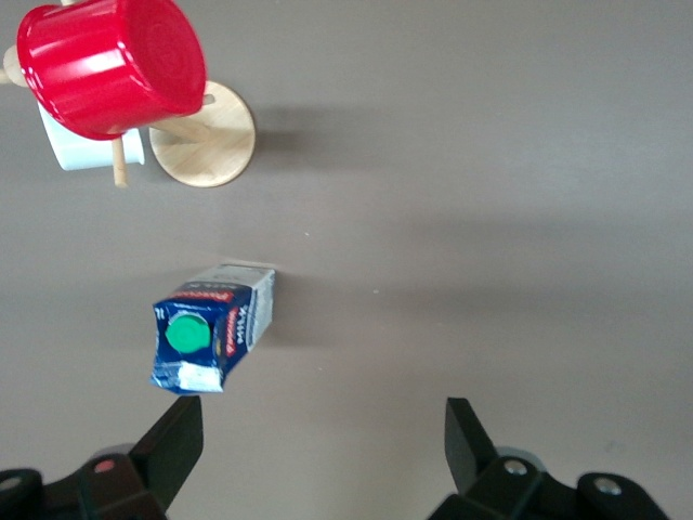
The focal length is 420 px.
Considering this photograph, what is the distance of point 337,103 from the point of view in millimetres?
504

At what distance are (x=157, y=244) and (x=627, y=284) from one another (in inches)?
24.01

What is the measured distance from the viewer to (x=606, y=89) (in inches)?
19.76

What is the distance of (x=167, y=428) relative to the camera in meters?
0.12

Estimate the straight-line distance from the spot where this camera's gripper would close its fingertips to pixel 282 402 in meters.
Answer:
0.43

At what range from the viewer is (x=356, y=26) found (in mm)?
489

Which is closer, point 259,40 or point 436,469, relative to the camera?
point 259,40

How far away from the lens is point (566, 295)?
545mm

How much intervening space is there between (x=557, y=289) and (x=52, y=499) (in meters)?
0.56

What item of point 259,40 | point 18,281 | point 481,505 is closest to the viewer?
point 481,505

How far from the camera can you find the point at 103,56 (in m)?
0.21

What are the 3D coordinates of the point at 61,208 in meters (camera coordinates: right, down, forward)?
(-0.364, -0.071, 0.524)

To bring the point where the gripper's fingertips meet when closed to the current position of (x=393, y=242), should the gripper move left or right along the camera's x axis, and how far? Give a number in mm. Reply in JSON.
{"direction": "right", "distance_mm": 66}

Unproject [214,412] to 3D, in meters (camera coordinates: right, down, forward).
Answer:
(-0.185, 0.202, 0.573)

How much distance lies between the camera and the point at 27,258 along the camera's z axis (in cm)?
53.5

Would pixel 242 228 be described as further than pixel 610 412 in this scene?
No

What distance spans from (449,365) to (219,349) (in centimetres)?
32.4

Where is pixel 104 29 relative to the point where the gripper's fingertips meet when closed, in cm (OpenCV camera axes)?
(-11.1, -17.8, 4.2)

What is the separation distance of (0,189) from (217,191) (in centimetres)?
27.1

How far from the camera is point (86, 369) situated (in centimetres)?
56.2

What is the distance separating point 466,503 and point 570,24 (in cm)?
57.3

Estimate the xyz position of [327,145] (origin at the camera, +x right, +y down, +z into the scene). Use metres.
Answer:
(-0.027, -0.145, 0.513)

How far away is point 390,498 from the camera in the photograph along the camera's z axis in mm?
597

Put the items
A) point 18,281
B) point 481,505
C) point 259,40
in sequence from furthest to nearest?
point 18,281, point 259,40, point 481,505

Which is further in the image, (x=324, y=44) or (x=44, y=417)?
(x=44, y=417)

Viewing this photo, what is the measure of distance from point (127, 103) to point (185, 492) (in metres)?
0.56

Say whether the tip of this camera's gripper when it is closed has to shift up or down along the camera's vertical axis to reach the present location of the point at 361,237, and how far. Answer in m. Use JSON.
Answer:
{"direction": "up", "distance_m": 0.096}
